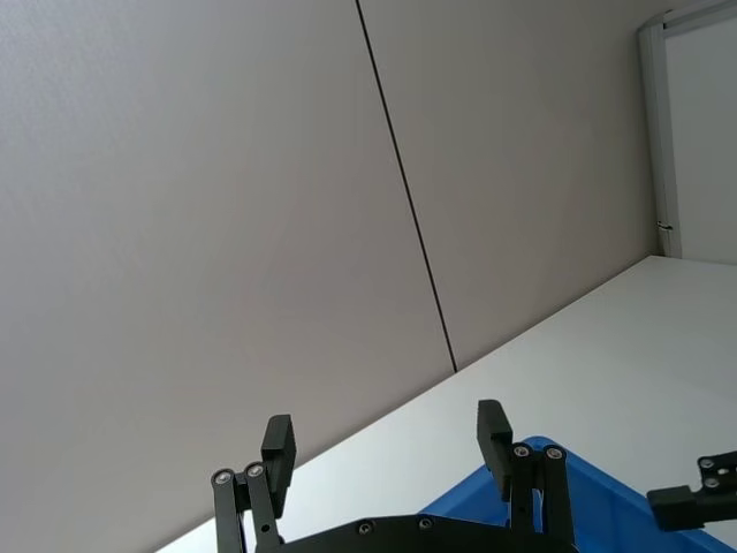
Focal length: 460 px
Operator: What's the depth to the point at (419, 310)? In metres, please. Return JSON.
Robot: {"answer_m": 0.567}
Operator: Say which is more distant from the camera: the point at (57, 388) or the point at (711, 269). Return JSON.
Robot: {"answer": "point at (711, 269)"}
Operator: How far back from the lens is the point at (13, 165)? In metres, please. Return JSON.
Robot: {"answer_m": 0.367}
Operator: Estimate how far from the lens the point at (518, 181) is. In metres, please. Return JSON.
Robot: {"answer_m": 0.608}
Operator: Find the distance between the point at (243, 98) and the camera. In metres, please. Return JSON.
Robot: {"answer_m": 0.439}
